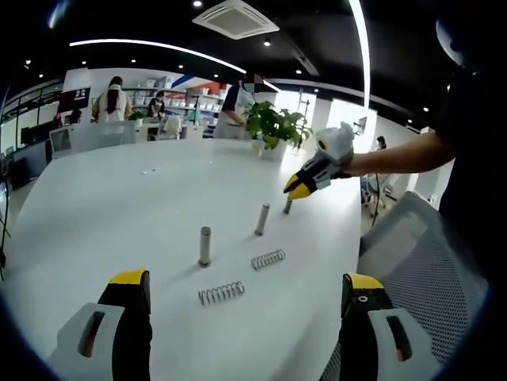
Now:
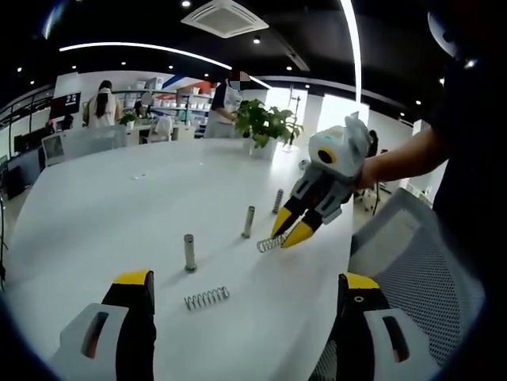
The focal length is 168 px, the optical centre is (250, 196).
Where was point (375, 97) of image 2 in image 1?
[383, 103]
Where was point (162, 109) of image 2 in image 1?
[170, 109]
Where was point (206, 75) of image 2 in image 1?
[216, 75]
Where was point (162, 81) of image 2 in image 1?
[171, 80]
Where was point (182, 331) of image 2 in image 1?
[194, 326]
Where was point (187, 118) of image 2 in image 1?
[195, 118]
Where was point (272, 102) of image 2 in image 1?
[282, 105]
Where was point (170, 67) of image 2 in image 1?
[180, 66]
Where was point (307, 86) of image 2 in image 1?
[316, 91]
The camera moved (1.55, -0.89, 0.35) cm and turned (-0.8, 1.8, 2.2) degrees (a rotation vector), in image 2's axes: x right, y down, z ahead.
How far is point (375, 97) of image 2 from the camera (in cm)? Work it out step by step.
Same point in image 1: (383, 103)
Lens distortion: too large to triangulate
Depth by eye ≈ 308.9 cm
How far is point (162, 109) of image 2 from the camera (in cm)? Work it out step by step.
Same point in image 1: (170, 109)
Lens distortion: too large to triangulate
Depth by eye ≈ 370.4 cm
